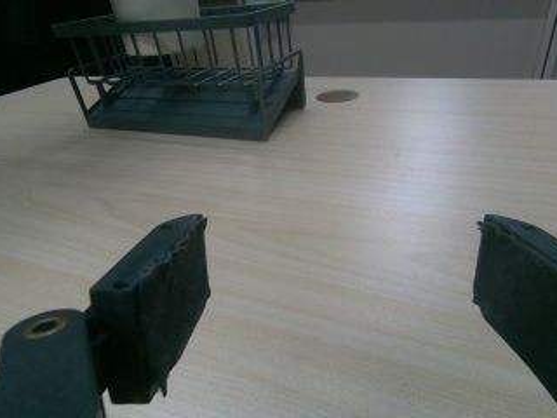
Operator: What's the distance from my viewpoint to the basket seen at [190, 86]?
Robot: Depth: 41.5 cm.
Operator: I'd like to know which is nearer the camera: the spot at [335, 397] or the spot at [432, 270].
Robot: The spot at [335, 397] is closer to the camera.
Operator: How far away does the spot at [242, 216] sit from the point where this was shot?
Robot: About 24.8 cm.
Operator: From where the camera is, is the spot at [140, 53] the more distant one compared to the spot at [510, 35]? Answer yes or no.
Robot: No.
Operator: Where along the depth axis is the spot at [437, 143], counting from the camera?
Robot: The depth is 30.5 cm.
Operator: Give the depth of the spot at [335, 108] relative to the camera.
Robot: Looks like 40.3 cm.
